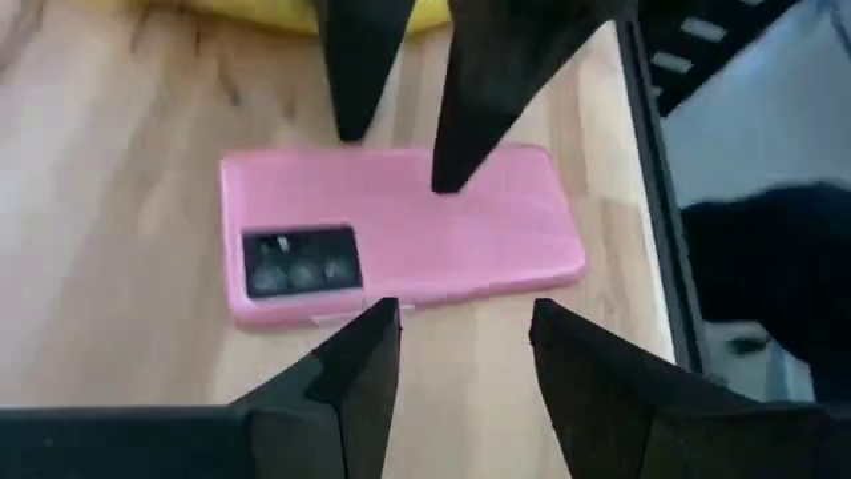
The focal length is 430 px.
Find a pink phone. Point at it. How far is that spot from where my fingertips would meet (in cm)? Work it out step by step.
Where the fingertips would meet: pixel (468, 319), depth ≈ 11.0 cm
Pink phone: pixel (343, 234), depth ≈ 16.4 cm
Forward = object depth − fingertip depth = 16.4 − 11.0 = 5.4 cm
Right of the fingertips ≈ -4.3 cm
Down from the fingertips ≈ -2.2 cm
Straight-line distance = √(forward² + right² + down²) = √(5.4² + (-4.3)² + (-2.2)²) = 7.2 cm
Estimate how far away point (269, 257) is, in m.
0.153
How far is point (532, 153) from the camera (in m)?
0.210
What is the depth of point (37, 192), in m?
0.145
